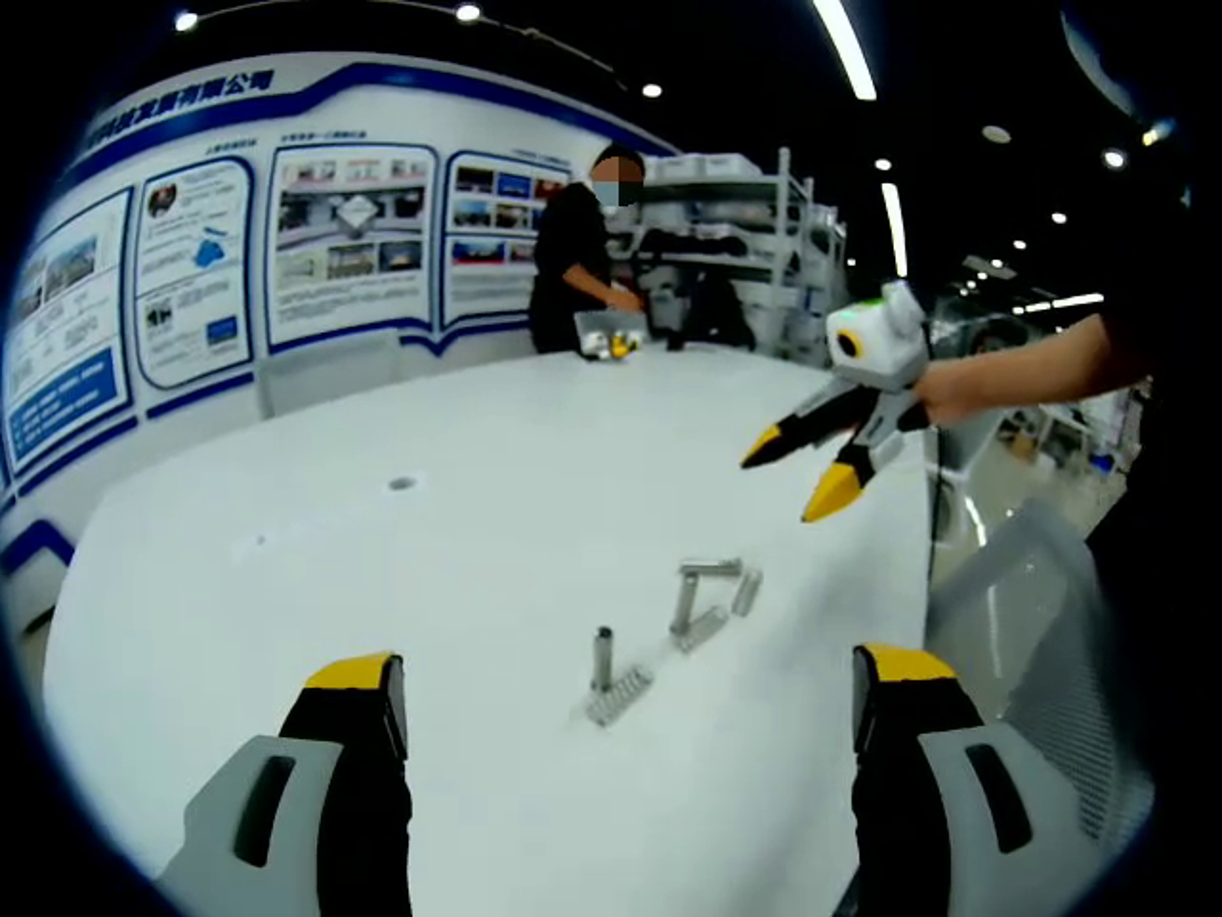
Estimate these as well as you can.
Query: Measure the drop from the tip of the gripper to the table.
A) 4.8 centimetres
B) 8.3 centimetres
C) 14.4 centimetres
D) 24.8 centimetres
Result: C
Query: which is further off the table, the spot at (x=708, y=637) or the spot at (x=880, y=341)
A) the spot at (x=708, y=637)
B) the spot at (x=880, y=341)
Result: B
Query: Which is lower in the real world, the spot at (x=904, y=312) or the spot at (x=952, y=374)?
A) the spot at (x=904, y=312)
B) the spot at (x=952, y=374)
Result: B
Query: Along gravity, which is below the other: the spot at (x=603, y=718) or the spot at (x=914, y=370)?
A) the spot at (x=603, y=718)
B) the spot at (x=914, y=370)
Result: A
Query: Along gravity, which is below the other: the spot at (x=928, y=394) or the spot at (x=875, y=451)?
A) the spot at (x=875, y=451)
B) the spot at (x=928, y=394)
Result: A
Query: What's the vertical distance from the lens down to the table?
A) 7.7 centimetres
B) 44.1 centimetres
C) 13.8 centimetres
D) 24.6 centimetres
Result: D
